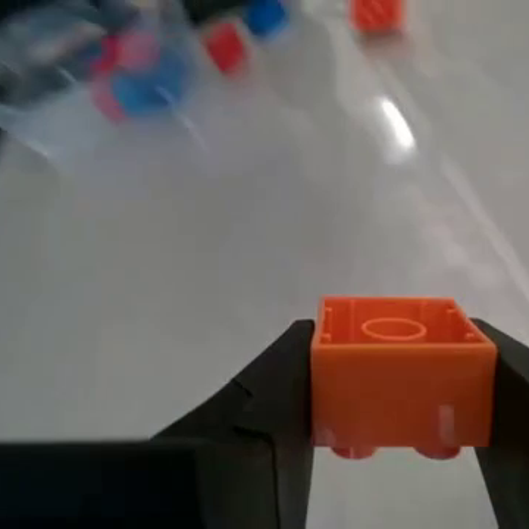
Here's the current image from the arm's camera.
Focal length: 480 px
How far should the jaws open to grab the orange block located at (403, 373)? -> Somewhere near 0.032 metres.
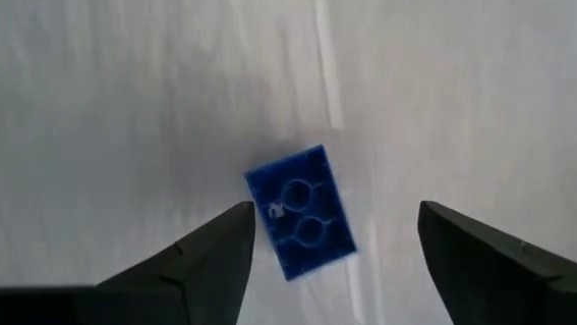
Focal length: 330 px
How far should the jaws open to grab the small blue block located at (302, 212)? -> Somewhere near 0.033 metres.
